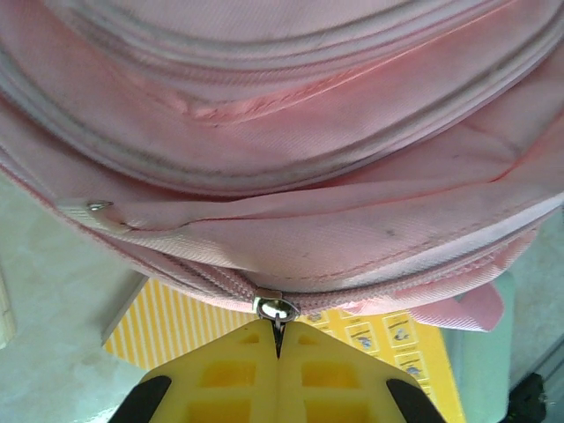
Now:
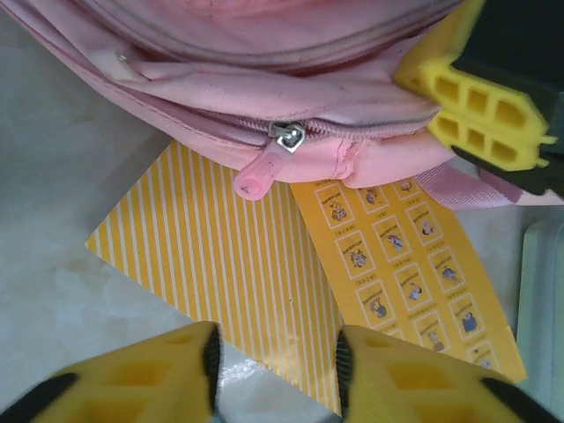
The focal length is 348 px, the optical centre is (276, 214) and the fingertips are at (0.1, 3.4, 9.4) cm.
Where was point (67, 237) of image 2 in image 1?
[81, 337]
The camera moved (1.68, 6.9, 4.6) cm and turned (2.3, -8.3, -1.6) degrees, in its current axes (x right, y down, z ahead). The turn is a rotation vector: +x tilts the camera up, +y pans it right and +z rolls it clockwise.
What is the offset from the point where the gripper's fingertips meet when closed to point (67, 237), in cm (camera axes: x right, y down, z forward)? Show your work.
In image 1: (81, 337)
Lens distortion: small
With the camera's turn undone = (81, 337) rotated by (-2.3, 8.3, 1.6) degrees = (137, 340)
Disparity in y = 340 - 237 = 103 px
Pixels from centre = 340 - 214 = 126 px
Depth = (focal length · move down - pixels from centre · move ahead) / disparity = (348 · 6.9 - 126 · 4.6) / 103 = (2401.2 - 579.6) / 103 = 1821.6 / 103 = 17.7 cm
Right of the camera = (x - centre x) · depth / focal length = (67 - 276) · 17.7 / 348 = -10.6 cm
Down from the camera = (y - centre y) · depth / focal length = (237 - 214) · 17.7 / 348 = 1.2 cm
Offset = (right, down, depth) - fingertips = (-10.6, 1.2, 17.7) - (0.1, 3.4, 9.4) = (-10.7, -2.2, 8.3) cm
Is that point where the fingertips would close? no
